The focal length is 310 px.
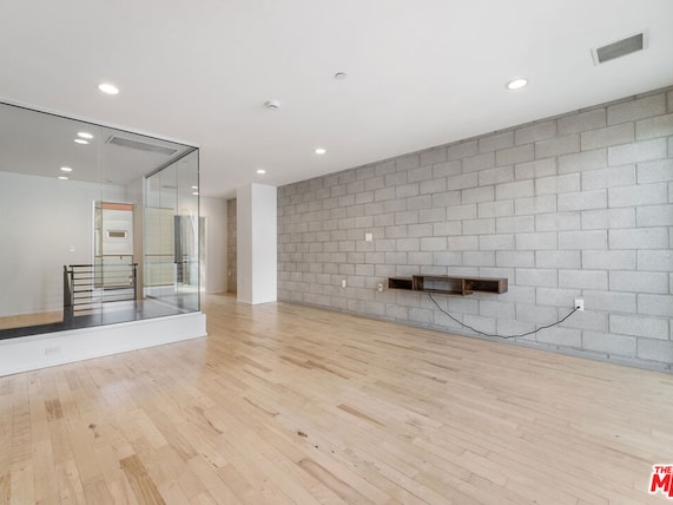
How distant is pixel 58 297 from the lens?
3.66 metres

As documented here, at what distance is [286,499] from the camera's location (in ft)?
4.78

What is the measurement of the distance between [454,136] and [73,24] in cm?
395

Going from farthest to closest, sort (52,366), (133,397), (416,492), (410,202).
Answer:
(410,202)
(52,366)
(133,397)
(416,492)

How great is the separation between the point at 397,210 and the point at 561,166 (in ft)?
7.15

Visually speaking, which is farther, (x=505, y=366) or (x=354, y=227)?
(x=354, y=227)

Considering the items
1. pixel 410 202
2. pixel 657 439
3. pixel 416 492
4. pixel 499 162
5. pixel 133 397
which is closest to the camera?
pixel 416 492

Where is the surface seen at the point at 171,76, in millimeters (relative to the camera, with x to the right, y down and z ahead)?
(-1404, -1497, 2589)

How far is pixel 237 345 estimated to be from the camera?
385 cm

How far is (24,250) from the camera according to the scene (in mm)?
3624

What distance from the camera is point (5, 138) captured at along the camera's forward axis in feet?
11.0

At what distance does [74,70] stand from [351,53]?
2.24 m

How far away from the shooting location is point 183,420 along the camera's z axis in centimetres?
212

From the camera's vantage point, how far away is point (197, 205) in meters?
4.77

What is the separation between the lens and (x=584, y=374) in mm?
2964

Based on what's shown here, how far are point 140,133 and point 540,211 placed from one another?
4.97 metres

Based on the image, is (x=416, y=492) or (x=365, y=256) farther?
(x=365, y=256)

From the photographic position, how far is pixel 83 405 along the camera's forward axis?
2.33m

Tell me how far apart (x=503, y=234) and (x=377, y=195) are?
2.11m

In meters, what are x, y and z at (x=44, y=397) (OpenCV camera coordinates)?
(-2.39, 1.18, 2.46)

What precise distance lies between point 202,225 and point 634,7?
8.39m

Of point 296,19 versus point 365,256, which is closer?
point 296,19

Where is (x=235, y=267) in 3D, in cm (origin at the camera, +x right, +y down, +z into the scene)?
(-289, 42, 872)
